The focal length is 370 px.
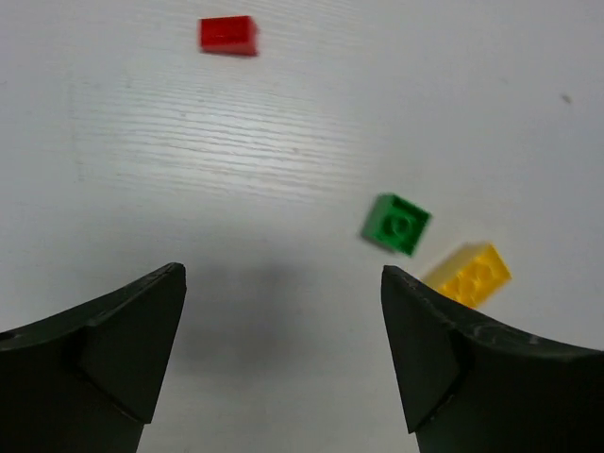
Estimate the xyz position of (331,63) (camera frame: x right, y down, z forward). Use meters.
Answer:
(0.024, -0.110, 0.245)

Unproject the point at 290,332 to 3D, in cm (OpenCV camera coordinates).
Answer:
(-0.3, 7.1, 25.7)

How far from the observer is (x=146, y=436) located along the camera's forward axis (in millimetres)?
245

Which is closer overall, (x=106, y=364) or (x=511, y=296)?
(x=106, y=364)

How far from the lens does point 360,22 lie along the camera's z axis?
0.805 ft

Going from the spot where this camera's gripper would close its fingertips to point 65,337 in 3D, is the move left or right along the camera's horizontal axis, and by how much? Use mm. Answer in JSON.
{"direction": "left", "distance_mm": 41}

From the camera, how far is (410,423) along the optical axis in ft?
0.365

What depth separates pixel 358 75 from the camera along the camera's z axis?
0.815 ft

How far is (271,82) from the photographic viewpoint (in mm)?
239

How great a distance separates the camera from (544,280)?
0.954ft

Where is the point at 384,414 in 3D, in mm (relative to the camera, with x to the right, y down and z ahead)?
(67, 139, 276)

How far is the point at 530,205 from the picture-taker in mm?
282

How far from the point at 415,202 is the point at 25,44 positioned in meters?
0.263

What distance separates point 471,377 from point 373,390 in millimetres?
220

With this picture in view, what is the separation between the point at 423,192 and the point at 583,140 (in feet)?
0.464

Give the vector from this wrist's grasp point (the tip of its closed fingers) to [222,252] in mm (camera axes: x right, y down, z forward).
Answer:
(-42, -2, 94)

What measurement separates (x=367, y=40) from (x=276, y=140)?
9.2cm

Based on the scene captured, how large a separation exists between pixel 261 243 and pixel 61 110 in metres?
0.144

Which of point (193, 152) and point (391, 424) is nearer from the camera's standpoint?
point (193, 152)

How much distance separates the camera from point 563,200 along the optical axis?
0.287 metres

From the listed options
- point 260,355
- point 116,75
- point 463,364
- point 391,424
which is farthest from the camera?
point 391,424

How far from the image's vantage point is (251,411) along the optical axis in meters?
0.257

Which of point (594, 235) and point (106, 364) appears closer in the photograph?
point (106, 364)

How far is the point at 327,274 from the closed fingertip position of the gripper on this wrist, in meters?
0.112

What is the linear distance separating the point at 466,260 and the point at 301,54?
180mm

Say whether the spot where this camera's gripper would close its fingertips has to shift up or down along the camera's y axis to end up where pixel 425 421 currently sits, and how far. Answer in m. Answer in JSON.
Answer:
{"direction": "down", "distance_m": 0.034}

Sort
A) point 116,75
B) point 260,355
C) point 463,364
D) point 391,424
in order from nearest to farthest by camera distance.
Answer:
point 463,364 < point 116,75 < point 260,355 < point 391,424
